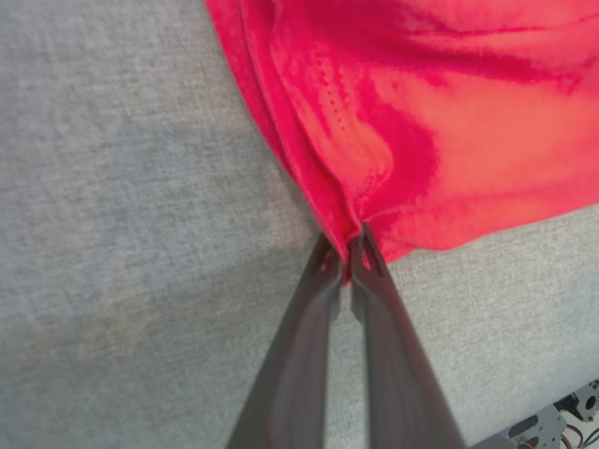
Check: the spot at pixel (316, 235) nearer than 4 centimetres to camera?
Answer: No
Need depth of the spot at pixel (435, 131) from the camera. Give it in centimetres. Don't use digits.
Answer: Nine centimetres
distance camera the spot at pixel (76, 34)
Give it in centimetres. Don't use digits.
Answer: Seven centimetres
How far from the camera would you say the spot at pixel (336, 388) is? Give it in centimetres. Don't use digits.
Answer: Eleven centimetres
